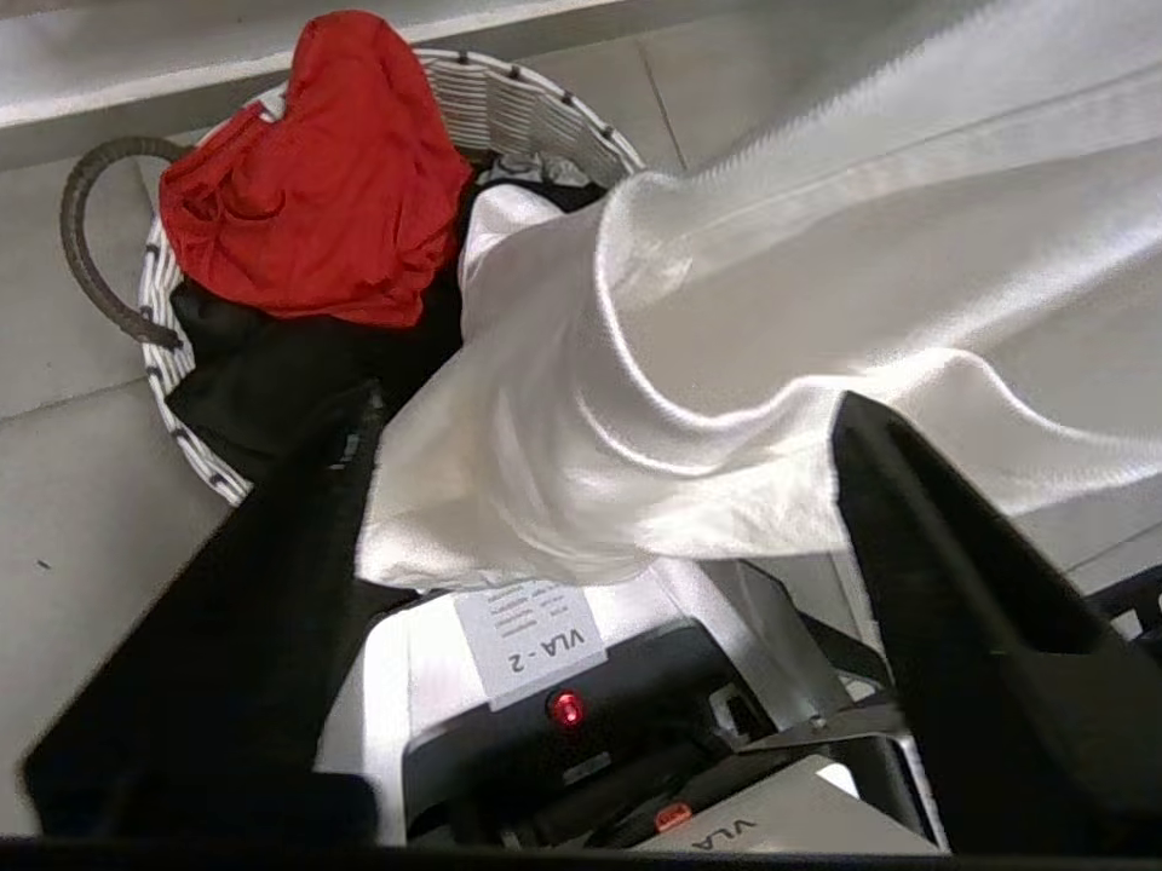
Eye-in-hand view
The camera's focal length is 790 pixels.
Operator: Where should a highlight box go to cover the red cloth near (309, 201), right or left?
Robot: left
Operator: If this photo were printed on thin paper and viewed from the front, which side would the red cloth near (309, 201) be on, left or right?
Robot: left
